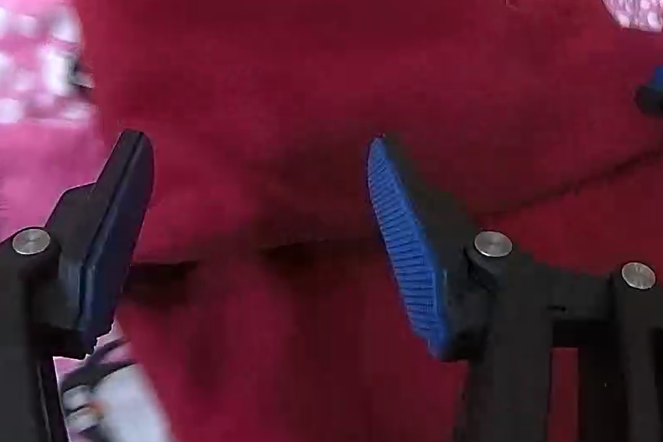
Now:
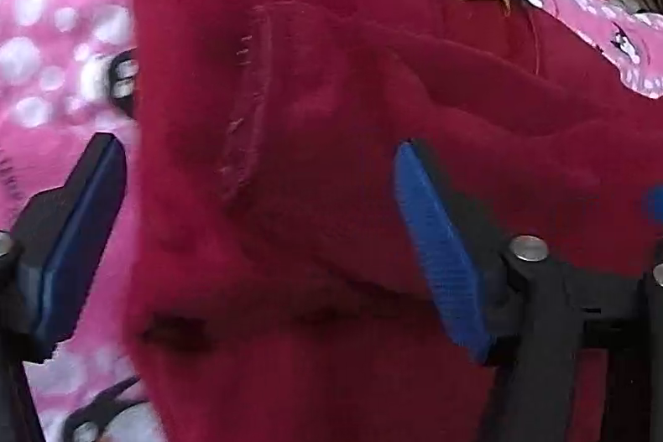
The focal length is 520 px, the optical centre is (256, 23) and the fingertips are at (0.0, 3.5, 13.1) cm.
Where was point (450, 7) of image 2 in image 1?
out of view
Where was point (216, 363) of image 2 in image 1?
[192, 312]
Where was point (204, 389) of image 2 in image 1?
[184, 342]
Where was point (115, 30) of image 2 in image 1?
[70, 28]
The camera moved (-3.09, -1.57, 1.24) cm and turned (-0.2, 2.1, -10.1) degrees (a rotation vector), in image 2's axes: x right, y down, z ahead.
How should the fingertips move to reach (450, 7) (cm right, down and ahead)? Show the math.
In image 1: out of view, so can't triangulate
Estimated depth ~ 26.8 cm
Right of the camera ~ 10.5 cm
Down from the camera ~ -0.9 cm
Offset = (right, down, depth) - fingertips = (10.5, -0.9, 26.8) - (0.0, 3.5, 13.1) = (10.5, -4.4, 13.7) cm
If I closed now, would that point be between the fingertips? no
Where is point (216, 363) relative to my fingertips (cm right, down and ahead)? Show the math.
In image 1: (192, 312)
Lens distortion: too large to triangulate
Estimated depth ~ 13.7 cm
Right of the camera ~ -1.3 cm
Down from the camera ~ 10.7 cm
Offset = (right, down, depth) - fingertips = (-1.3, 10.7, 13.7) - (0.0, 3.5, 13.1) = (-1.3, 7.2, 0.6) cm
If I closed now, would that point be between the fingertips? no
